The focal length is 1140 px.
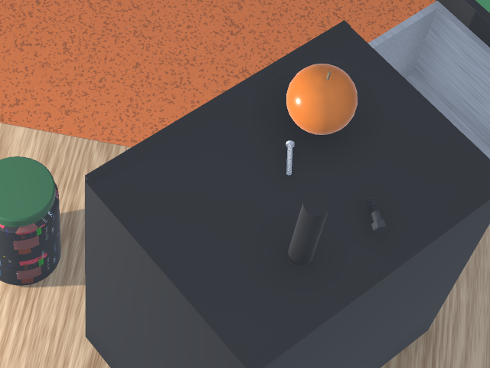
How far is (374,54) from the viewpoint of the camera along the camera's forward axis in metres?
1.138

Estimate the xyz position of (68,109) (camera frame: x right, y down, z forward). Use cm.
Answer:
(-36.7, -15.5, 237.1)

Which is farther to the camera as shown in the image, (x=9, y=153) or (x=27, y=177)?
(x=9, y=153)

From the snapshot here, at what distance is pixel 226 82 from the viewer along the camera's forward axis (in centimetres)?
245.7

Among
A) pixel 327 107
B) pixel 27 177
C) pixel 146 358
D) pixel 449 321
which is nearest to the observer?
pixel 327 107

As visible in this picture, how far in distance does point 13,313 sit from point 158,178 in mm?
357

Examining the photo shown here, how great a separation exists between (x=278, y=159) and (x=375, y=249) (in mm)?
124

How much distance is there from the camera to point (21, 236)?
1.216m

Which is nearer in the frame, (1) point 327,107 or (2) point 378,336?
(1) point 327,107

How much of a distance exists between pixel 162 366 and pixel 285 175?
0.231 metres

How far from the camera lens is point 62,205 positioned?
1379 millimetres

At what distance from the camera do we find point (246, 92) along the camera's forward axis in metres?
1.094

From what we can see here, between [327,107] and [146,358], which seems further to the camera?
[146,358]

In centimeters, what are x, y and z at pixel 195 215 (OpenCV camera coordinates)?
(-4.4, 2.8, 101.3)

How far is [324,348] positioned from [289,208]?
13.3 centimetres

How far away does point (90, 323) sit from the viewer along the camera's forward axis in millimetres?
1246

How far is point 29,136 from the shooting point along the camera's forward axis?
1427 millimetres

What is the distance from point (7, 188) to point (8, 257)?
8.5cm

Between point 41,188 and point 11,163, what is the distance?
1.82 inches

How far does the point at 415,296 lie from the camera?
1.150 metres

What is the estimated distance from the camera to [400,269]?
1.018m

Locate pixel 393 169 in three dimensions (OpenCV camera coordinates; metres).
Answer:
(0.139, -0.013, 1.065)

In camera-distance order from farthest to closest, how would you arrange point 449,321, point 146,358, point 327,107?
point 449,321, point 146,358, point 327,107
